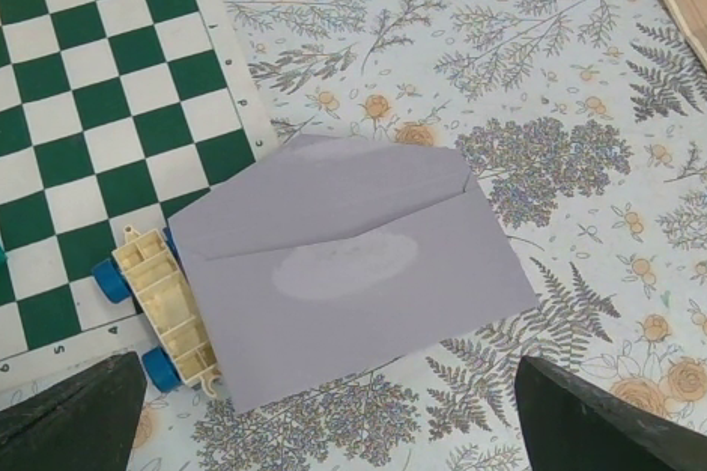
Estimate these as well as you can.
From the hand's current position, the envelope is to the right.
Judging by eye, the envelope is 41.1 centimeters from the camera.
